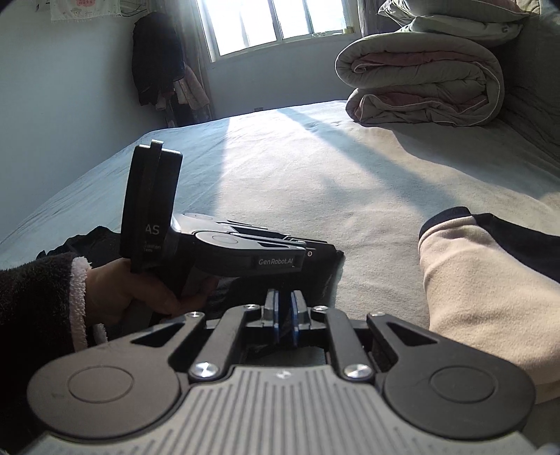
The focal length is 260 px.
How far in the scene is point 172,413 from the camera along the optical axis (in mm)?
41

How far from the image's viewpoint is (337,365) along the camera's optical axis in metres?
0.061

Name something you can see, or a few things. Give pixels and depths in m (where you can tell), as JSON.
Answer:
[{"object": "window", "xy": [276, 21]}, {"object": "dark garment", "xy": [325, 276], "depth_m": 0.233}]

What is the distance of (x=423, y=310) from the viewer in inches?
7.03

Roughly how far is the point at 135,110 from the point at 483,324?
2.753 meters

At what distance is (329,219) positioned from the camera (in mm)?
310

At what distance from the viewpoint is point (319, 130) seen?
676mm

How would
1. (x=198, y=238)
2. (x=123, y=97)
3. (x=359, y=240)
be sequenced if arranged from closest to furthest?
(x=198, y=238), (x=359, y=240), (x=123, y=97)

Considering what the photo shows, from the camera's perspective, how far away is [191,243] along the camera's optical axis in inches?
6.42

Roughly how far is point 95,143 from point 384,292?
92.90 inches

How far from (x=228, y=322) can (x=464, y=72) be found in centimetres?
79.0

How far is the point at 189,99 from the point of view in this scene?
215.1 cm

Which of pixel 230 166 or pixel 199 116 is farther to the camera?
pixel 199 116

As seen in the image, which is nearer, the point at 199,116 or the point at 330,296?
the point at 330,296

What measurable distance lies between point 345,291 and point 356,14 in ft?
7.571

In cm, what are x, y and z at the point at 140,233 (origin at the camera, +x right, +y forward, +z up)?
(-8.5, 14.1, -0.1)

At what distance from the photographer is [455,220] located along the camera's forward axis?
18.6 cm

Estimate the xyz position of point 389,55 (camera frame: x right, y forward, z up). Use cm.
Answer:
(29.8, 55.0, 48.7)
